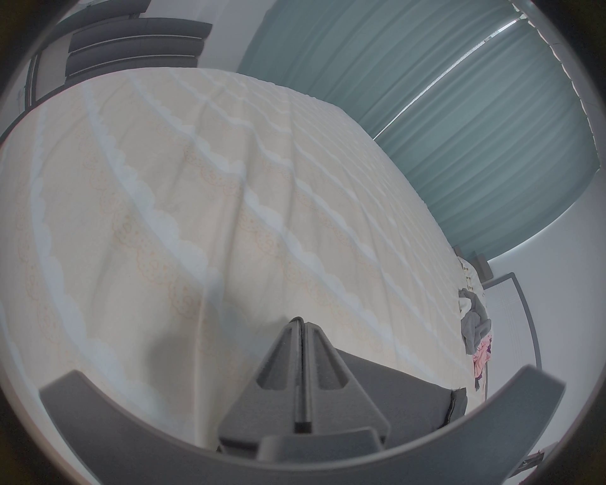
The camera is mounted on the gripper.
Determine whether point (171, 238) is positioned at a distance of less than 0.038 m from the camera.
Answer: No.
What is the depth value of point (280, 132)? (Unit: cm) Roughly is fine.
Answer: 22 cm.
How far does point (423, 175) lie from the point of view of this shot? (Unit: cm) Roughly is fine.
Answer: 113 cm.
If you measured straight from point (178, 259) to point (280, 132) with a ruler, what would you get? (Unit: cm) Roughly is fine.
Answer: 23 cm.
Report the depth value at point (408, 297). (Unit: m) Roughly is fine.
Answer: 0.22 m.
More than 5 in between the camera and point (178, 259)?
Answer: No.
